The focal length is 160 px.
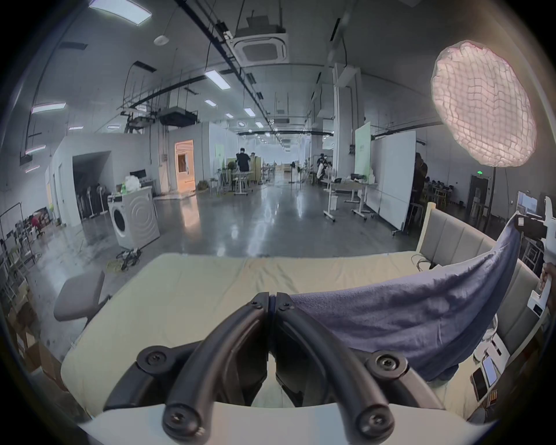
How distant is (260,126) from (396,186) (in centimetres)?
625.0

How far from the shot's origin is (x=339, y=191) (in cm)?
555.7

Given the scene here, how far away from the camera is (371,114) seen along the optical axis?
4.92m

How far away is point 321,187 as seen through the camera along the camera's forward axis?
655.8cm

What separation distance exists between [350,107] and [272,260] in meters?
6.26

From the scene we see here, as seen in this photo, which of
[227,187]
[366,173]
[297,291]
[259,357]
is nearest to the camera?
[259,357]

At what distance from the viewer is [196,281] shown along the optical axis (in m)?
0.78

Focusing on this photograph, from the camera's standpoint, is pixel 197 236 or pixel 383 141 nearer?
pixel 197 236

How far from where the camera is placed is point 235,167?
6.16m

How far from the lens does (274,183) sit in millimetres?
6504

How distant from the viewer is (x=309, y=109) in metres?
6.20

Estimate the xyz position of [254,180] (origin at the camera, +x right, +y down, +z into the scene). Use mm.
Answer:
(-968, -1757, 6497)

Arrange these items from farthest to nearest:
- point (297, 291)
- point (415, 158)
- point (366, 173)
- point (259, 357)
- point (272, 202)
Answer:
point (272, 202) → point (366, 173) → point (415, 158) → point (297, 291) → point (259, 357)

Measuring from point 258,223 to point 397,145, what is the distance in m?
3.06

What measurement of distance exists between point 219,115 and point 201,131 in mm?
1230

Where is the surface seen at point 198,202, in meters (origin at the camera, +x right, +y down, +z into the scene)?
(-2.425, -0.644, 4.611)

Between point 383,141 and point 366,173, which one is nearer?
point 383,141

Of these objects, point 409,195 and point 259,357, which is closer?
point 259,357

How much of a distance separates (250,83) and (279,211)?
19.231 ft

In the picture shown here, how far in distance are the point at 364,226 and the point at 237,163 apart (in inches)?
199.88

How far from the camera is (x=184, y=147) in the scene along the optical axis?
20.029 feet

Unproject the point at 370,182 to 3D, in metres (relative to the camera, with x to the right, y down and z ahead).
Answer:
(2.079, -0.930, 3.274)

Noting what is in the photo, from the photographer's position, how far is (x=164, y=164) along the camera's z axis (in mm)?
5840
